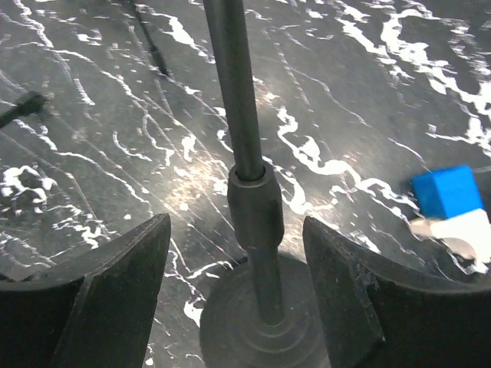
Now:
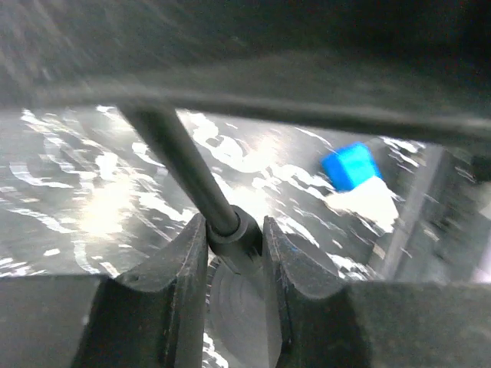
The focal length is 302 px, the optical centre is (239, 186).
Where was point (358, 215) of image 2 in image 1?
[448, 250]
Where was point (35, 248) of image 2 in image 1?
[116, 209]
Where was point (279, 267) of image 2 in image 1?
on the gripper
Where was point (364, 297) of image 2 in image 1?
on the gripper
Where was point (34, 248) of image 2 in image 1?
[115, 209]
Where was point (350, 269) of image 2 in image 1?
hidden
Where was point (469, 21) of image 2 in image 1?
out of view
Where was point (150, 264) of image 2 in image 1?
on the gripper
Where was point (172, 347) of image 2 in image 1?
on the gripper
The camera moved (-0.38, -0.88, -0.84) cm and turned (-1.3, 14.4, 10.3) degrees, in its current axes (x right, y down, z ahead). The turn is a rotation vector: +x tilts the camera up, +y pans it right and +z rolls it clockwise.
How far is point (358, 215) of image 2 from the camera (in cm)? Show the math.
Match in image 1: (448, 250)
Lens distortion: small
Without the rotation = (448, 250) rotated by (1.3, -14.4, -10.3) degrees = (357, 208)
Parallax in y = 208 − 215 = -7 px, too small to triangulate
Depth ≈ 31.0 cm
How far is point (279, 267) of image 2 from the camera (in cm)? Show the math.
Match in image 1: it moves with the camera, so can't triangulate
Depth ≈ 8.5 cm
